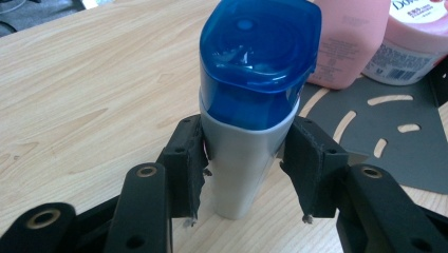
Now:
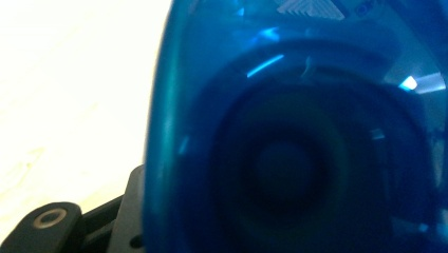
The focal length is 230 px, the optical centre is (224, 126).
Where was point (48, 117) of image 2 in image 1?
[54, 114]
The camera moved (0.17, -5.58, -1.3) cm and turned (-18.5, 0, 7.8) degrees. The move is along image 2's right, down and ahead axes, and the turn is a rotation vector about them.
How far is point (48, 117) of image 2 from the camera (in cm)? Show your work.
Match in image 1: (54, 114)
Lens distortion: small
With the camera's turn undone = (54, 114) rotated by (18.5, 0, -7.8) degrees = (39, 61)
Disparity in y = 61 − 117 = -56 px
Pixels from centre = 61 − 126 = -65 px
Depth = (focal length × move down − pixels from centre × move ahead) / disparity = (230 × (-5.58) − (-65) × (-1.3)) / (-56) = (-1283.4 − 84.5) / (-56) = -1367.9 / (-56) = 24.4 cm
